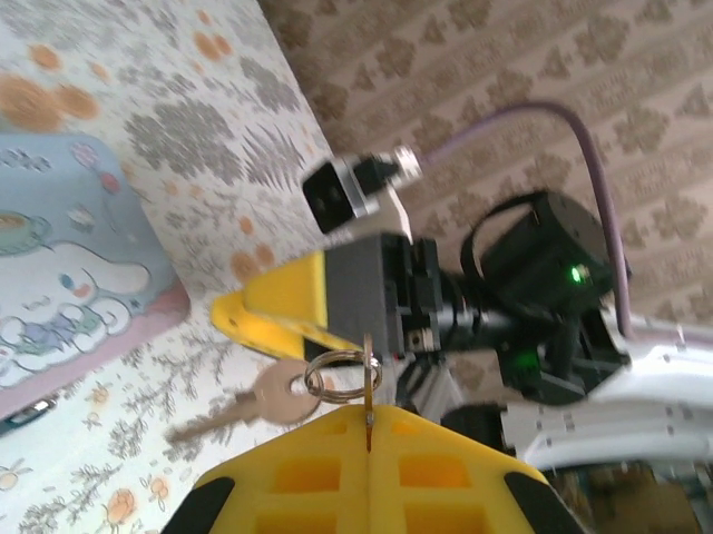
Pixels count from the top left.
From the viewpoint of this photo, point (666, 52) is 58.7 cm away.
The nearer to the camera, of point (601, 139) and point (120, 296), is point (120, 296).
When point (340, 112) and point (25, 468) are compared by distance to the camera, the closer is point (25, 468).
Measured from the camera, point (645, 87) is 60.6 cm away.
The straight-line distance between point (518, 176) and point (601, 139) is 12.6 cm.
